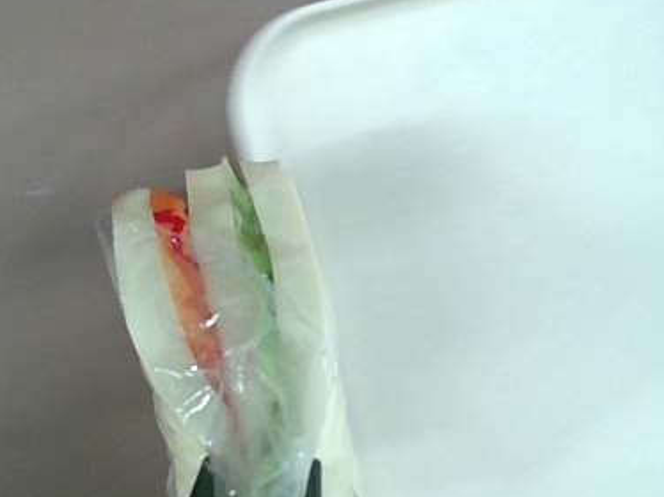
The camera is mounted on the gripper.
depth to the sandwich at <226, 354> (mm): 147
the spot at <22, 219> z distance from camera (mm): 266
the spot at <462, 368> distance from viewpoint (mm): 273
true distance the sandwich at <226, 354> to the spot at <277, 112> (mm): 123
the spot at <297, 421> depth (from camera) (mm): 138
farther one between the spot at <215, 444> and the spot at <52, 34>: spot at <52, 34>
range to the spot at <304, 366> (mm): 145
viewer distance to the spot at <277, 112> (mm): 248
